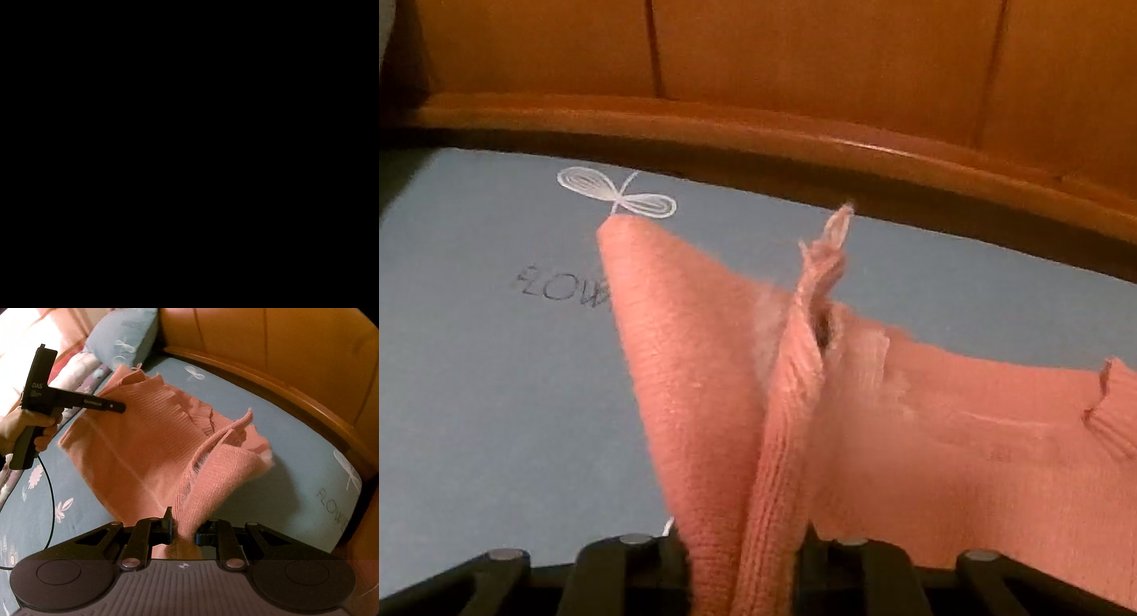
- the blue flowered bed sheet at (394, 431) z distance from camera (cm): 32.4
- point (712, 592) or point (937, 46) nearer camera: point (712, 592)
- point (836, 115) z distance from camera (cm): 43.0
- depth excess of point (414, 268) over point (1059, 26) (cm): 8.1
